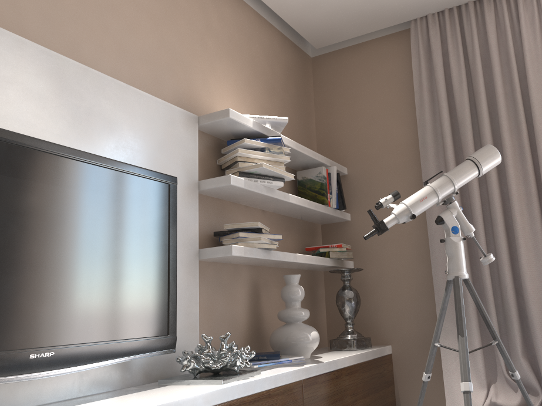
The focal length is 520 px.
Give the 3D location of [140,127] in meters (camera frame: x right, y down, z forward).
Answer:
(-0.54, -0.32, 2.24)

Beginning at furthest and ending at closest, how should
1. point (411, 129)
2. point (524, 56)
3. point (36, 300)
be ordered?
1. point (411, 129)
2. point (524, 56)
3. point (36, 300)

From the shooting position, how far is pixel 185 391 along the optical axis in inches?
71.0

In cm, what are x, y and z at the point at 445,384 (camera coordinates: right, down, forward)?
(97, 101, 280)

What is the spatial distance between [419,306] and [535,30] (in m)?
1.81

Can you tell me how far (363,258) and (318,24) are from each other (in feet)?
5.24

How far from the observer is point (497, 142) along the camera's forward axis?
2.97m

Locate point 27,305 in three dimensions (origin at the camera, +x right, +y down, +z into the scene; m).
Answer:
(-0.70, 0.29, 1.58)

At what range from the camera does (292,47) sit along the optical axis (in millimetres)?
3637

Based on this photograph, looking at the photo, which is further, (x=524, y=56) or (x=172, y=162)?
(x=524, y=56)

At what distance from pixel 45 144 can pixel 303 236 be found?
6.45ft

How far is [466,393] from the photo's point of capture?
2039mm

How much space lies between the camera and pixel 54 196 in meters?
1.70

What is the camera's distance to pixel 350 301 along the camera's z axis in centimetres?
308

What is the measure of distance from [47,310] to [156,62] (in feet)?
4.19

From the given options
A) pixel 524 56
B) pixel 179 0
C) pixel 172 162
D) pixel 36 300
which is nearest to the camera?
pixel 36 300

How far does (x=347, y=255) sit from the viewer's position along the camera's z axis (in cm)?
322

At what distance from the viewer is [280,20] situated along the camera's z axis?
3.55 meters

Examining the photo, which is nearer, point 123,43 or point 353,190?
point 123,43

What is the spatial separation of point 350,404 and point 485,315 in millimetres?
831

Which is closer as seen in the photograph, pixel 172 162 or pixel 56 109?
pixel 56 109

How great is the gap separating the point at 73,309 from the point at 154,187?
0.56m

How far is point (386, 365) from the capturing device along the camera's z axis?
122 inches
